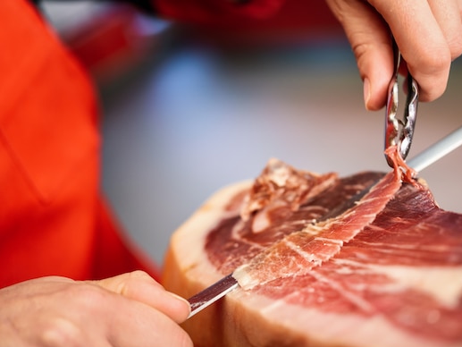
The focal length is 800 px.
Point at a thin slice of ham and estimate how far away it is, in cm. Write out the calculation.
Position in the image: (321, 233)
Edge pixels: (242, 287), (410, 173)
Size in the image = sqrt((410 - 242)^2 + (287 - 173)^2) = 203 px
Actual size: about 11.7 cm
Distance = focal length * actual size / size in the image = 800 * 11.7 / 203 = 46.1 cm
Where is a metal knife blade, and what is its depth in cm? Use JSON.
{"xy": [415, 165], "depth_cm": 48.2}
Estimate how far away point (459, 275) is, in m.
0.38
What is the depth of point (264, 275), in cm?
44.8
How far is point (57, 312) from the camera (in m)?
0.39
